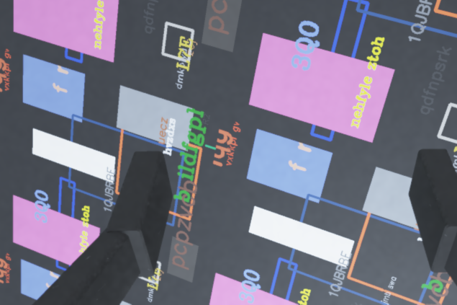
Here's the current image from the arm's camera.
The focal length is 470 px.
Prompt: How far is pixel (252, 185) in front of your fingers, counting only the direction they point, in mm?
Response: 99 millimeters from the fingertips.

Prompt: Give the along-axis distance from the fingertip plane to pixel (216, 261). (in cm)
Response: Approx. 8.5 centimeters.

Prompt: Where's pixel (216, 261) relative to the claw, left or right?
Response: Pixel (216, 261)? left.

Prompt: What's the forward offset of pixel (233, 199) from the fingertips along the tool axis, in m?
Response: Still 0.099 meters.

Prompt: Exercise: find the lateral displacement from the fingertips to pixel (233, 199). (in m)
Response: From here, 0.037 meters to the left.

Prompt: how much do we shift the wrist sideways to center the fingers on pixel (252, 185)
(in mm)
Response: Around 24 millimeters to the left.

